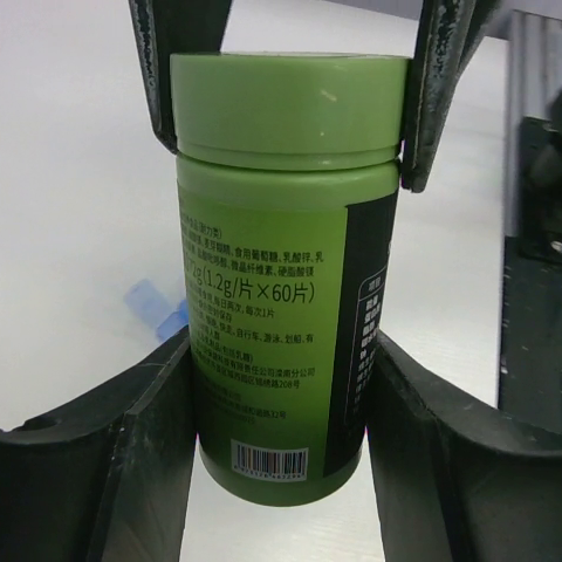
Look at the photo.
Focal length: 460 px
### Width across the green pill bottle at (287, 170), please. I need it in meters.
0.043 meters

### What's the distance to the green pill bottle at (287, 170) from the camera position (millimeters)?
79 millimeters

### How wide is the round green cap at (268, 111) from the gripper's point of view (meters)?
0.018 meters

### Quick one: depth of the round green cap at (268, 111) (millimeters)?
75 millimeters

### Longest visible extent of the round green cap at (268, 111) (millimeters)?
42 millimeters

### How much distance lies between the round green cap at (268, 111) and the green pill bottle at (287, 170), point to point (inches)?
0.4 inches

